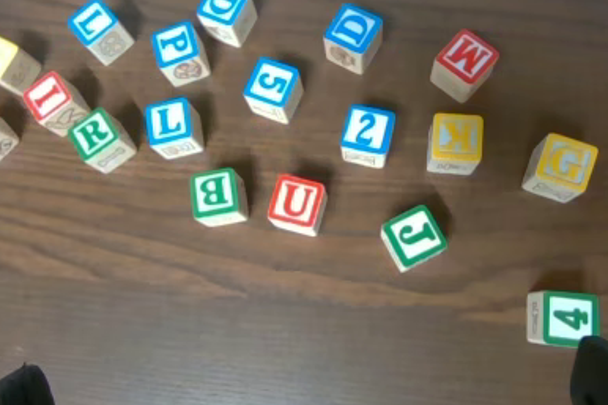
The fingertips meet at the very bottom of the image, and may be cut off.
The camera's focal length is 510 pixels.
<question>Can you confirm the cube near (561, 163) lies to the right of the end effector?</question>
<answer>Yes.</answer>
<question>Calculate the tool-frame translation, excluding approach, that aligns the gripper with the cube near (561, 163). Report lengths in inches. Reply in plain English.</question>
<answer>Move the gripper 6.3 inches right and 1.2 inches down.</answer>
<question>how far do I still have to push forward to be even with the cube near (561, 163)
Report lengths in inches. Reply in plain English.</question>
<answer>8.7 inches more.</answer>
